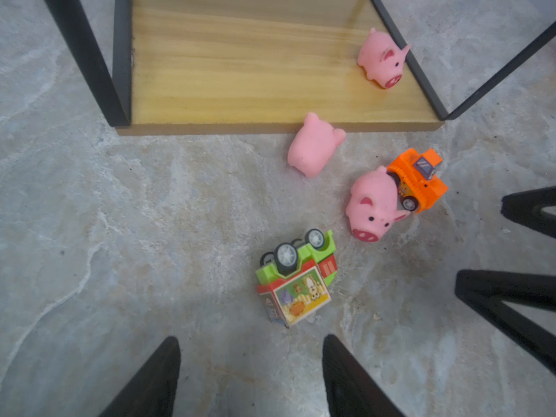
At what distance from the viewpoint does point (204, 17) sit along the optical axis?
0.702ft

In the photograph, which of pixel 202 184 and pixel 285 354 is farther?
pixel 202 184

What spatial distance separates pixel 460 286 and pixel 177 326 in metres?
0.15

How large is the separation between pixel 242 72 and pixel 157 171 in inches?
4.25

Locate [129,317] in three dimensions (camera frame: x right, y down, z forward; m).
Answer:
(-0.082, 0.056, 0.119)

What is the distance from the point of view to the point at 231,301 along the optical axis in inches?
5.41

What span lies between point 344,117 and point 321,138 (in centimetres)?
5.2

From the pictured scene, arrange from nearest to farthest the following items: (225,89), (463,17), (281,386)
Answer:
(281,386) < (225,89) < (463,17)

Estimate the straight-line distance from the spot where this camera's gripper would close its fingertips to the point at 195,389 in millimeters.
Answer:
53

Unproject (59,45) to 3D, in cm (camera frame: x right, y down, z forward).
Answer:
(-17.7, -12.4, 17.3)

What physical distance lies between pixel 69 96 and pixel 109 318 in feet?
0.50

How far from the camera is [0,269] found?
109 mm

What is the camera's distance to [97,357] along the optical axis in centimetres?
10.8

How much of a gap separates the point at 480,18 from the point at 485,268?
388 mm

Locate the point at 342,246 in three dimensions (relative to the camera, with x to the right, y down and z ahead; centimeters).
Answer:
(4.5, 2.6, 17.4)

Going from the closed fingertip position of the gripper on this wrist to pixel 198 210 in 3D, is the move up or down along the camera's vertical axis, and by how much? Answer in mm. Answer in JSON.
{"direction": "up", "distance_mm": 51}

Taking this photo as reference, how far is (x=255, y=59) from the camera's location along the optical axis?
210mm

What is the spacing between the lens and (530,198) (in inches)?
6.11

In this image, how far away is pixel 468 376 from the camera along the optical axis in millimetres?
162

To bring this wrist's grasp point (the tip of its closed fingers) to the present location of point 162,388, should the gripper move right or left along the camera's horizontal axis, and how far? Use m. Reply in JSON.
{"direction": "left", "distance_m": 0.026}

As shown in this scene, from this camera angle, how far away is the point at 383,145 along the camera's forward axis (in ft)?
0.75

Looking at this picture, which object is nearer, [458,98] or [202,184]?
[202,184]

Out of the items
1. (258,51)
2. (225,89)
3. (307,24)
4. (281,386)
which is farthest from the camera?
(307,24)

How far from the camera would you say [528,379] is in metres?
0.17

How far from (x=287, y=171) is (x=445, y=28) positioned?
13.49 inches

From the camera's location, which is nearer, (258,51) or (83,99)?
(83,99)

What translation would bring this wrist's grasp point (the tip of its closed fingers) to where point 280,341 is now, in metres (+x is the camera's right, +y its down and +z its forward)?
(0.013, 0.020, 0.045)
